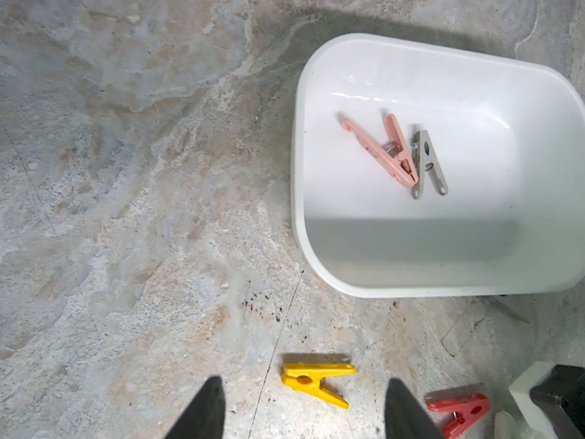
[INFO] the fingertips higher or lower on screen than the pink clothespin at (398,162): Lower
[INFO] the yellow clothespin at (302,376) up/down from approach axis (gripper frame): 15 cm down
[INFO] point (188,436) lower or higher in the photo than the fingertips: Lower
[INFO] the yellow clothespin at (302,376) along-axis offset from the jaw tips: 11 cm
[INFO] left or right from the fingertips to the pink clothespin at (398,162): Right
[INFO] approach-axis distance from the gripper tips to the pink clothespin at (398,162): 21 cm
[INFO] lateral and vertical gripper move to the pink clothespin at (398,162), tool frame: 8 cm right; 2 cm down
